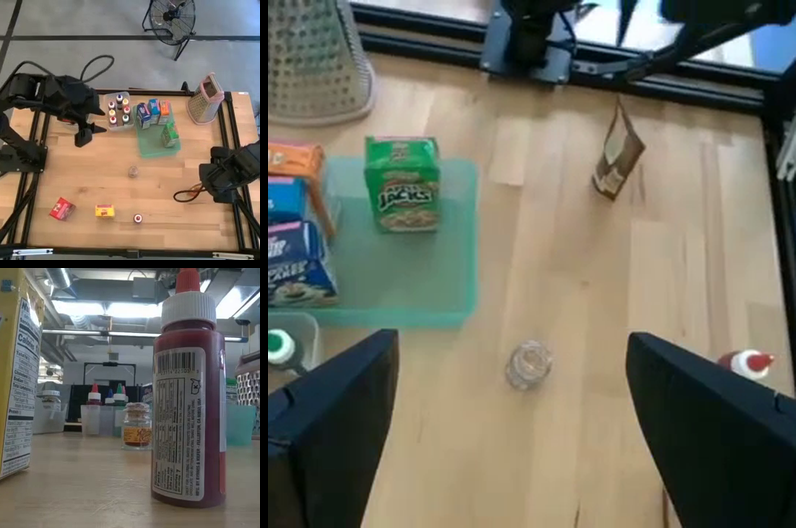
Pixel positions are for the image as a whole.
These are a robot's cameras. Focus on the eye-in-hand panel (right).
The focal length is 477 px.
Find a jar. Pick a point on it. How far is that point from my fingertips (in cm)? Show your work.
Where the fingertips would meet: pixel (511, 352), depth ≈ 11.0 cm
Jar: pixel (529, 364), depth ≈ 45.6 cm
Ahead = object depth - fingertip depth = 45.6 - 11.0 = 34.6 cm
Right of the fingertips ≈ 5.0 cm
Down from the fingertips ≈ 7.3 cm
Straight-line distance = √(ahead² + right² + down²) = √(34.6² + 5.0² + 7.3²) = 35.7 cm
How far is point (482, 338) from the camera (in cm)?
52.4
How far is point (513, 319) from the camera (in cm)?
53.5
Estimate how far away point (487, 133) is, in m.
0.642
